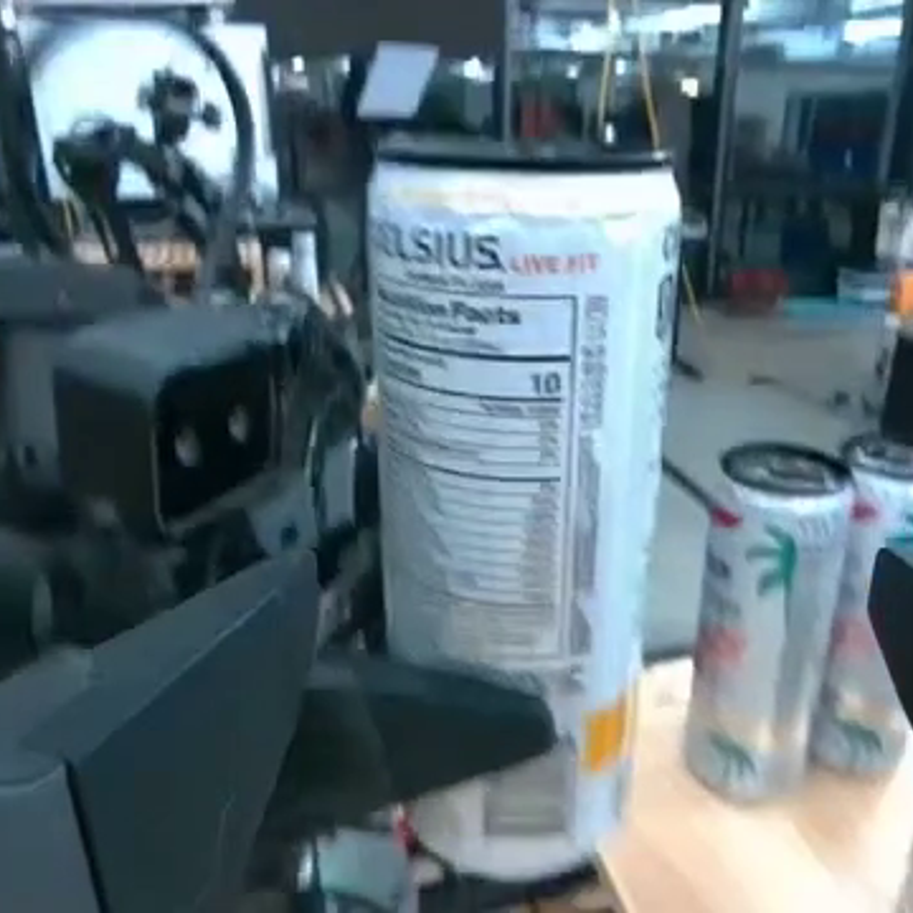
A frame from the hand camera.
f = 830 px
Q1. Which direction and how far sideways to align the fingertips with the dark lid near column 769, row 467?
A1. right: 8.6cm

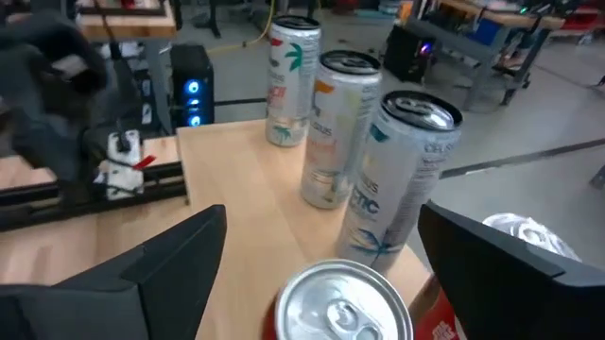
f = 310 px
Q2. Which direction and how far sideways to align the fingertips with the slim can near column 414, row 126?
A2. right: 5.8cm

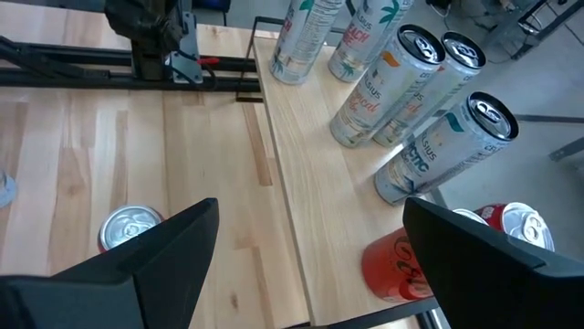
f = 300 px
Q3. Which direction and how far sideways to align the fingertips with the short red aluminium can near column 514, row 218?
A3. right: 18.2cm

